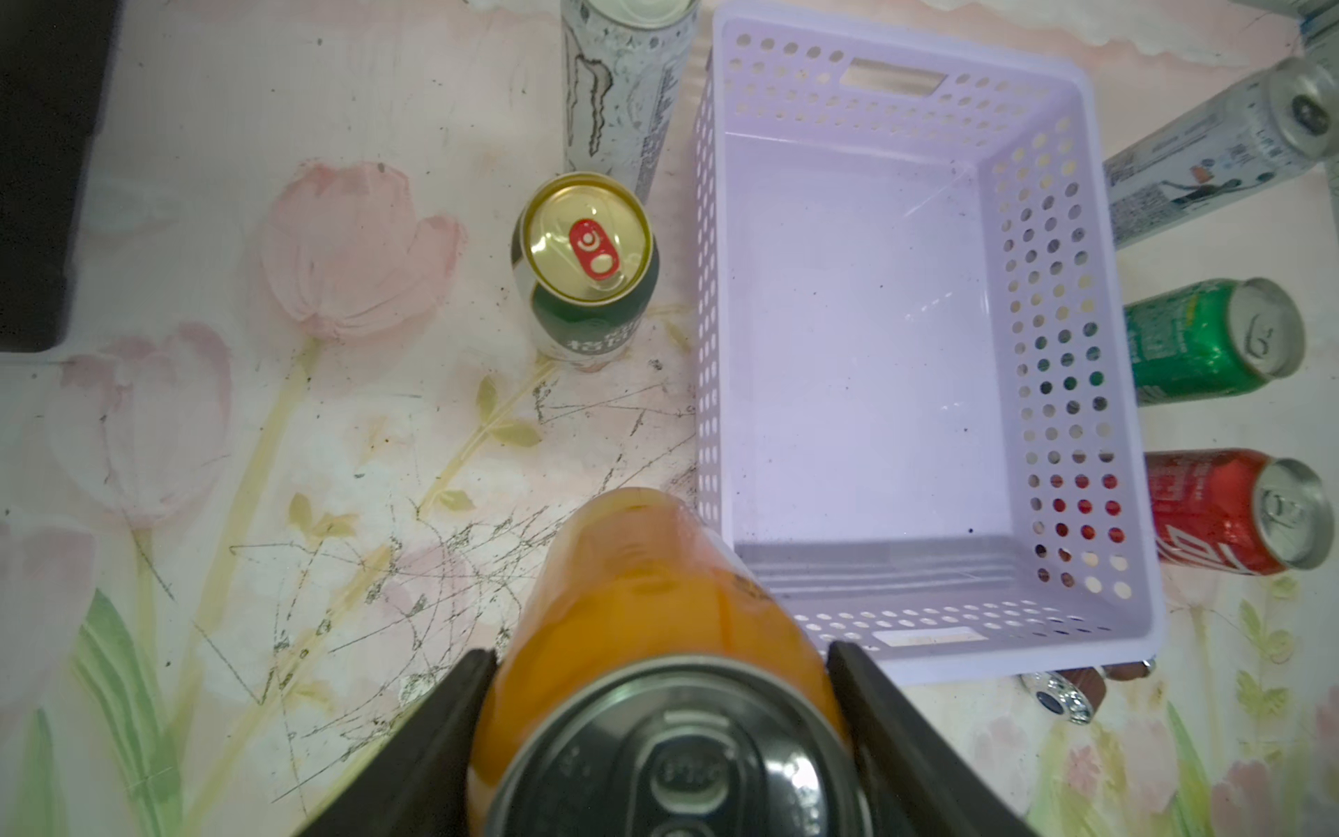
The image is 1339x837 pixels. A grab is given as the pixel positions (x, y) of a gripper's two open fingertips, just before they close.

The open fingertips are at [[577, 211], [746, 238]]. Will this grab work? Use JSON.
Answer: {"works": false, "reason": "finger_hits_object"}

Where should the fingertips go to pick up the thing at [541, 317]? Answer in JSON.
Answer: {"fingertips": [[490, 269], [674, 289]]}

